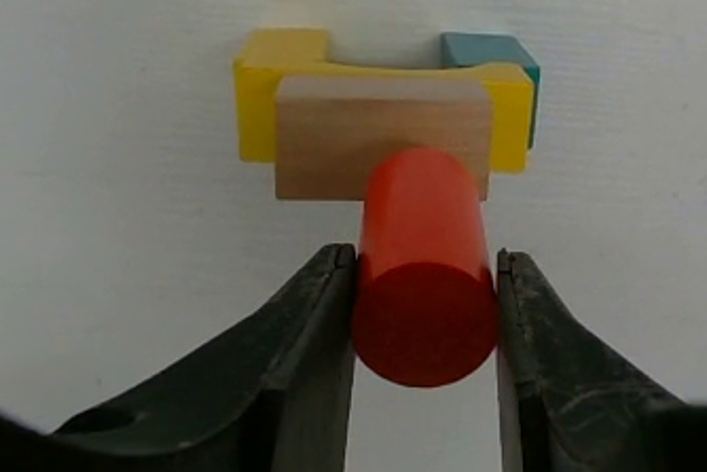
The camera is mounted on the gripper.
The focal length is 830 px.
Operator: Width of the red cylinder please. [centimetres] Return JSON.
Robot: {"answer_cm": 2.1}
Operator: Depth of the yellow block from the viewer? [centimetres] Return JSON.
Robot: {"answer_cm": 23.7}
